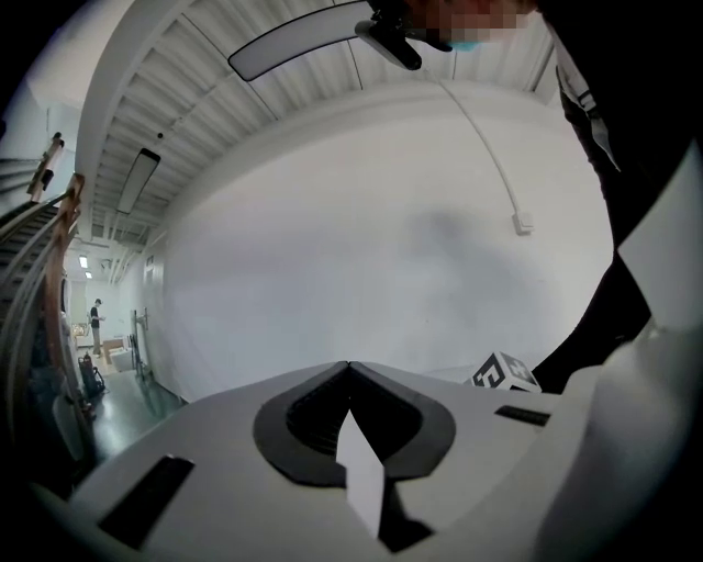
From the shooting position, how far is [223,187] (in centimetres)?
103.9

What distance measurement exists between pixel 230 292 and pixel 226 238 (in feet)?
1.229

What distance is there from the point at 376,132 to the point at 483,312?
1062mm

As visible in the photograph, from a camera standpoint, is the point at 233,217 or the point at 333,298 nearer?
the point at 333,298

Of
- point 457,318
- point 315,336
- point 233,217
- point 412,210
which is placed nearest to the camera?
point 457,318

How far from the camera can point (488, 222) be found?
581mm

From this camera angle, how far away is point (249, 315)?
86.8 cm

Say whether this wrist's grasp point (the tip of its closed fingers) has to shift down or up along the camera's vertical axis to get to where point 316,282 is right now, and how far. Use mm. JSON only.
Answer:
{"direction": "up", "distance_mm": 48}

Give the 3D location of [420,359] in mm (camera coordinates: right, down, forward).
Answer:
(295, 327, 625)

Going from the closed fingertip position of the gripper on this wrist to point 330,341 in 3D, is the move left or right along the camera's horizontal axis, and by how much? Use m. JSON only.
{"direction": "left", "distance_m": 0.098}

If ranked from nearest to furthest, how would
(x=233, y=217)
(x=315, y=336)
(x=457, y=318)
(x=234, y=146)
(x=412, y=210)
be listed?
(x=457, y=318) → (x=412, y=210) → (x=315, y=336) → (x=233, y=217) → (x=234, y=146)

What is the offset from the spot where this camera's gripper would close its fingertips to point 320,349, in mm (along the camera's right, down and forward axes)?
(-147, 269, 633)

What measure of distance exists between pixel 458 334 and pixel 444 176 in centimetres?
71.5

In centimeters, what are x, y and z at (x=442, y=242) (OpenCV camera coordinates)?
(38.8, -16.6, 63.2)

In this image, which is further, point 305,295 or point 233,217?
point 233,217

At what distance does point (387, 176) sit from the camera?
70.8cm

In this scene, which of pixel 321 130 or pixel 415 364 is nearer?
pixel 415 364

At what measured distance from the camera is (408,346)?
0.642 metres

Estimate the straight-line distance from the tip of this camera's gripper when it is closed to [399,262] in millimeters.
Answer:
613

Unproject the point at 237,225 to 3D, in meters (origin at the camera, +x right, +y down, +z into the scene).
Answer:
(-0.736, -0.370, 0.941)

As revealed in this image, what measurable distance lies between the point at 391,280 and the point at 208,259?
4.236 feet

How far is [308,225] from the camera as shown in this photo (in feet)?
2.615

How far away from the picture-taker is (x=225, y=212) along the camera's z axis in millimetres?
994

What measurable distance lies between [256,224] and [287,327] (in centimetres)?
63.7

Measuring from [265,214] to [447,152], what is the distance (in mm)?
1054

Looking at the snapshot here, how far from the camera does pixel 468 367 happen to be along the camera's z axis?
56.6 cm

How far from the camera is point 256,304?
85.8 cm
